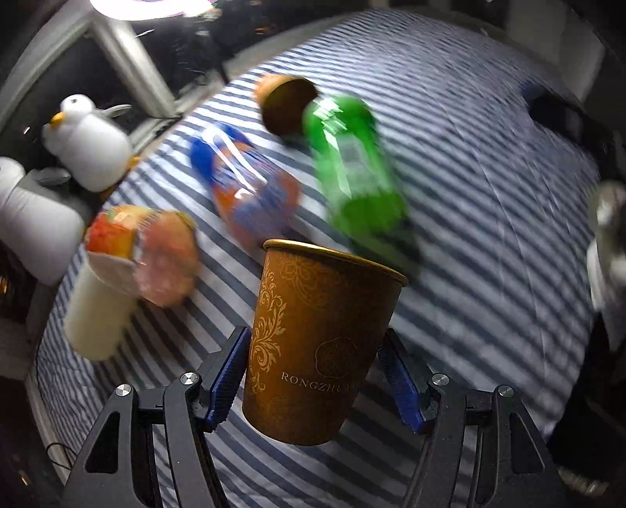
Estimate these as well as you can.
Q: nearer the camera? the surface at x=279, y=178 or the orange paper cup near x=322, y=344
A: The orange paper cup near x=322, y=344.
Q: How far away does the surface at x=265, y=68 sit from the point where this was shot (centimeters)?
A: 34.4 cm.
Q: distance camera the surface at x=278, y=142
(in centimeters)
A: 25.4 cm.
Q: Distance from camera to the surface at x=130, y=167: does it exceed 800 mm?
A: No.
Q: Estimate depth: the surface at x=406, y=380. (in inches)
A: 2.9 in.
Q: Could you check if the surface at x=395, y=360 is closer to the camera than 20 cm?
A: Yes.
